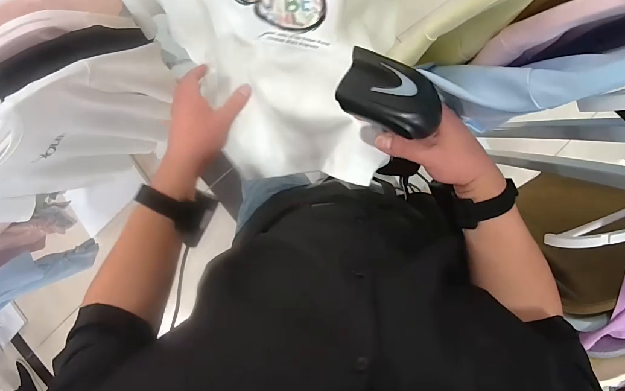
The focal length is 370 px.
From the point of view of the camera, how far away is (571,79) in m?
0.18

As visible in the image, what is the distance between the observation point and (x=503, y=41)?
0.24 meters

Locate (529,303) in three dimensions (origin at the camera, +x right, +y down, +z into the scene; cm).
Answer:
(23.3, 11.3, 33.6)

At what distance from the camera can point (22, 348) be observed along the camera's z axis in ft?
5.13

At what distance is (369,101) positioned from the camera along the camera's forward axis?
0.31 meters

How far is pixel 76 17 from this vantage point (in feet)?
1.25

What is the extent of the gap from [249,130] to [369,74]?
0.34 metres

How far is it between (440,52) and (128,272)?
39.6cm

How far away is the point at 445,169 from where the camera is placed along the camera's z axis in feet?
1.16

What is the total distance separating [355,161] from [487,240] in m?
0.17

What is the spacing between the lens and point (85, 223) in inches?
56.22

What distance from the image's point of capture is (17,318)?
1480 mm

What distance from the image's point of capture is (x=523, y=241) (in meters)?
0.35

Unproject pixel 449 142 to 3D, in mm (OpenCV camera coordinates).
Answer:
(135, -52, 347)

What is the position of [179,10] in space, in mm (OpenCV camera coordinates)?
(-174, -250, 431)
